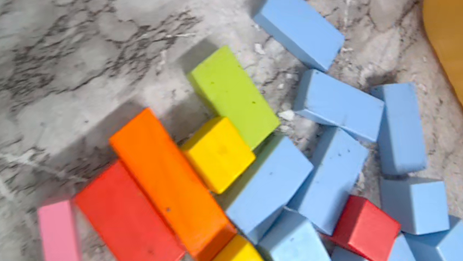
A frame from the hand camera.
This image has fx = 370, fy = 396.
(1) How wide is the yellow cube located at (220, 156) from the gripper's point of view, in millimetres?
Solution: around 30 mm
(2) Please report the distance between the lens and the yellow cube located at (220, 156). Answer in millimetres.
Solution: around 202 mm
